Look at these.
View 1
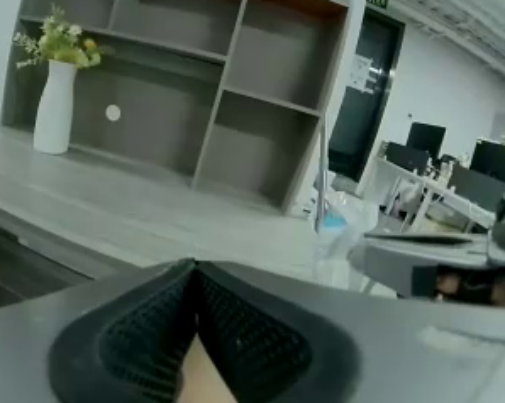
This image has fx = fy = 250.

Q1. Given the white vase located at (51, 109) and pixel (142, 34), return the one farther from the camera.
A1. pixel (142, 34)

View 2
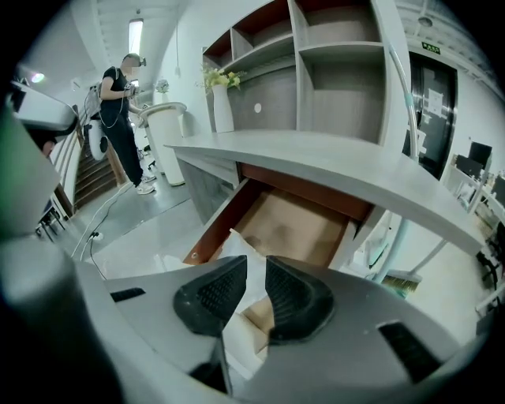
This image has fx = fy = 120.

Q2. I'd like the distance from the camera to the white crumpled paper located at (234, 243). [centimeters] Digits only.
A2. 19.6

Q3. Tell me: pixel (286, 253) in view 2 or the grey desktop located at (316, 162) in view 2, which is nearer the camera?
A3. grey desktop located at (316, 162) in view 2

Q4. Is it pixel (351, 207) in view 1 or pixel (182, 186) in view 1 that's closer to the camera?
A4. pixel (351, 207) in view 1

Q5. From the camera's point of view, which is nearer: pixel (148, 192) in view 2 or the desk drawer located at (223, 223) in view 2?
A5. desk drawer located at (223, 223) in view 2

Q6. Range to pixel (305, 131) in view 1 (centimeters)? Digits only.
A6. 66.3

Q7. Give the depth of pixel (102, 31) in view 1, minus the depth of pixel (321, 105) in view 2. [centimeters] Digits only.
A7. 10.0

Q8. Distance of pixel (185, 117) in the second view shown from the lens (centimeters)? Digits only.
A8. 124.1

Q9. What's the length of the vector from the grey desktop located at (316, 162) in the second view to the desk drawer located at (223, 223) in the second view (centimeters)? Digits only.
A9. 18.0

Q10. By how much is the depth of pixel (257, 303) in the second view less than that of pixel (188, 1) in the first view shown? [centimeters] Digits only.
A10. 39.1

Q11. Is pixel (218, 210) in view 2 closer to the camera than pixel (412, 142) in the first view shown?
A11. Yes

